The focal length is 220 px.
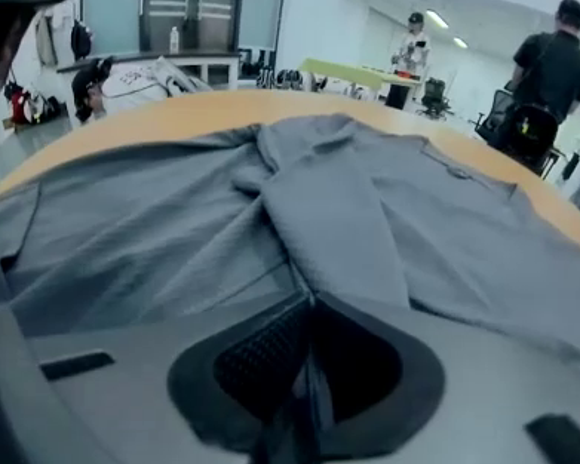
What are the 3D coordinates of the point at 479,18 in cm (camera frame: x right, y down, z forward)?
(367.0, -394.3, 214.0)

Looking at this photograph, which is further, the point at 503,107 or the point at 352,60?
the point at 352,60

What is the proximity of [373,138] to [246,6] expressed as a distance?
471.5 centimetres

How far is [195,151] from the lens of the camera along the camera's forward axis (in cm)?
24.3

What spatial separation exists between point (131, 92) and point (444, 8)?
554.7 cm

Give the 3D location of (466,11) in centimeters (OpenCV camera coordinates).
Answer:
(326.1, -393.0, 208.6)

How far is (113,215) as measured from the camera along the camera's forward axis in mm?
165

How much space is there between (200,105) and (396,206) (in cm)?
39.3

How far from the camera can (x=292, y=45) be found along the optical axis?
11.382 feet

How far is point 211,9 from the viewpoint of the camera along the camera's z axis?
255.0 cm

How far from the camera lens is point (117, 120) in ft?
1.001

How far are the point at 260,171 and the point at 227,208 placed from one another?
59 millimetres

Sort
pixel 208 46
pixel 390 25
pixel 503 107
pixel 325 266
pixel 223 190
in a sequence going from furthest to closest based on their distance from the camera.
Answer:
pixel 390 25
pixel 208 46
pixel 503 107
pixel 223 190
pixel 325 266

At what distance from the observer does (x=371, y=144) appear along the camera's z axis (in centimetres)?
30.6

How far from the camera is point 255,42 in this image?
11.195 feet

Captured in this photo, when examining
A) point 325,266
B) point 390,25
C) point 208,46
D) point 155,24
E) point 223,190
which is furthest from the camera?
point 390,25

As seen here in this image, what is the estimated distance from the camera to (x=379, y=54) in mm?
4781

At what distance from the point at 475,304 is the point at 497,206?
0.192 m

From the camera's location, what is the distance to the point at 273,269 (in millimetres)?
157

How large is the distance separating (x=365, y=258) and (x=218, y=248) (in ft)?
0.333

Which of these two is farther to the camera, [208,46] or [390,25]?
[390,25]

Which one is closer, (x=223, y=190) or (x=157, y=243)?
(x=157, y=243)

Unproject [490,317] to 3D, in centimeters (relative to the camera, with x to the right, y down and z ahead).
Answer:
(13.6, 6.8, 12.2)
